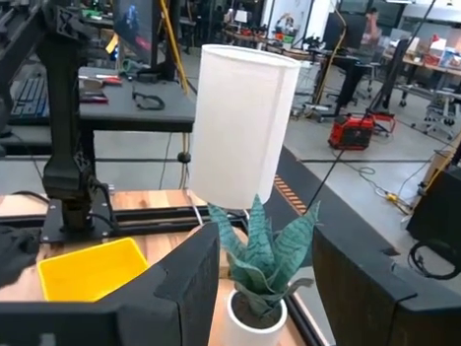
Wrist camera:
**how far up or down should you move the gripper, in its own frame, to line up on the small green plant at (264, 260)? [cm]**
You'd move 21.7 centimeters down.

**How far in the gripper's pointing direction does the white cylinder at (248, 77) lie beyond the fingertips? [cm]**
Close to 37.7 centimeters.

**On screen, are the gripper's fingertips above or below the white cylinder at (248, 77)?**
The gripper's fingertips appear below the white cylinder at (248, 77) in the 2D image.

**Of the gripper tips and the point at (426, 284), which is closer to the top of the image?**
The gripper tips are closer to the top edge than the point at (426, 284).

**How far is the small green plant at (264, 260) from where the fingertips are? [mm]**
That's about 370 millimeters.

